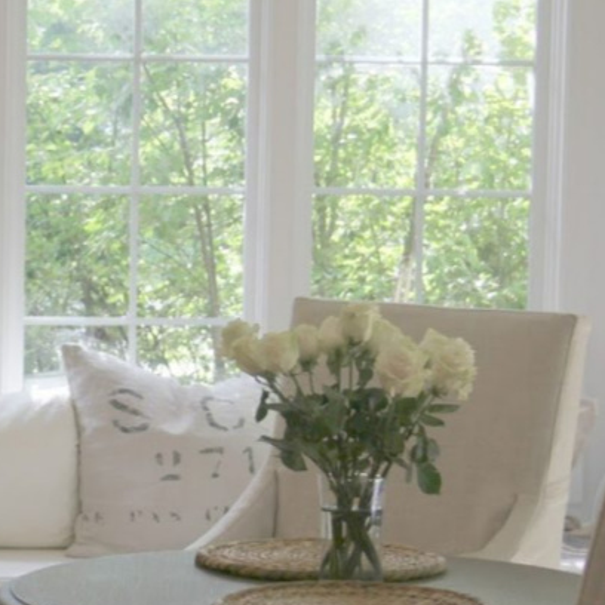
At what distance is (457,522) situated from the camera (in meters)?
6.15

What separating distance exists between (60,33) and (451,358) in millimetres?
3552

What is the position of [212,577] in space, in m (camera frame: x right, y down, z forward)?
(-0.13, 0.41, 4.83)

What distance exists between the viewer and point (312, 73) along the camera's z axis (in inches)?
315

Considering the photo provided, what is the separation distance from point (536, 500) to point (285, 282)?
2043mm

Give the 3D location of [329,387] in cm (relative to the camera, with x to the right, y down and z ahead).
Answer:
(4, 12, 458)

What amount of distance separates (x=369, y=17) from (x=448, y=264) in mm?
650

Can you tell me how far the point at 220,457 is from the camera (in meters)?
7.30

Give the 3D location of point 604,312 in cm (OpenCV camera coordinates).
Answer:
(75, 2, 797)

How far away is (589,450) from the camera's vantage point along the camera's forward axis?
7.92 metres

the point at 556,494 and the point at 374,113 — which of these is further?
the point at 374,113

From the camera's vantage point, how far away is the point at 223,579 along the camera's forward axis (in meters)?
4.82

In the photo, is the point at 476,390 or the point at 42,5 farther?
the point at 42,5

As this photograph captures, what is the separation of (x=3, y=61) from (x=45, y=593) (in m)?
3.61

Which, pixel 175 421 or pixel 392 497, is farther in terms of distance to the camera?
pixel 175 421

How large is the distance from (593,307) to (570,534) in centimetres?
70

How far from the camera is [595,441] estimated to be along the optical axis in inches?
312

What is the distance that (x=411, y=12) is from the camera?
8052 millimetres

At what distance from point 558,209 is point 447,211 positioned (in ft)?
0.93

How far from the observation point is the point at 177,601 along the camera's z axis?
4.46 meters

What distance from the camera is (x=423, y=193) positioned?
8071 mm
